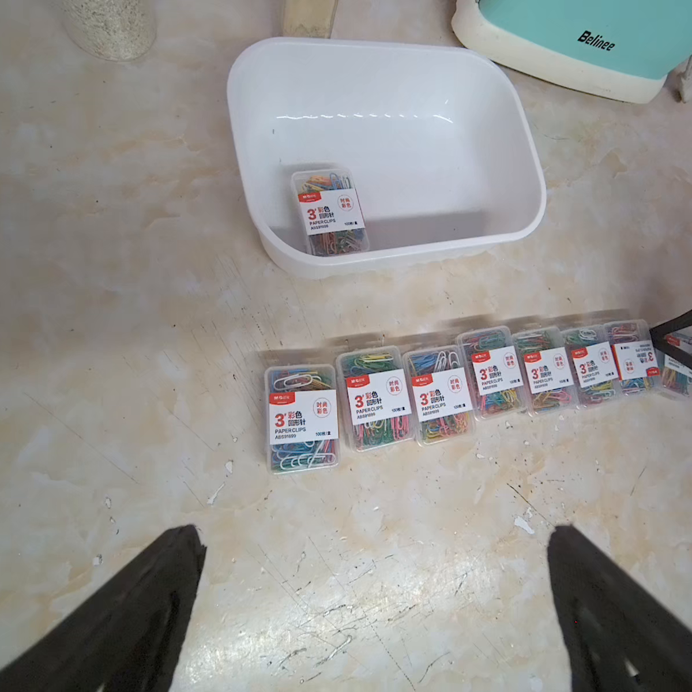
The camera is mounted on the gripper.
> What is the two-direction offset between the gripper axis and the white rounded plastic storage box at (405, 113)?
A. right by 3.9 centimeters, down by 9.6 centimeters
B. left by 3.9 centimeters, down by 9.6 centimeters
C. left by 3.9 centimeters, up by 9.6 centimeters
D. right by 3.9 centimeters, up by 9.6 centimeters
D
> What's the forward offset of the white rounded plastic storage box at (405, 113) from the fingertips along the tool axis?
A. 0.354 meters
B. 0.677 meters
A
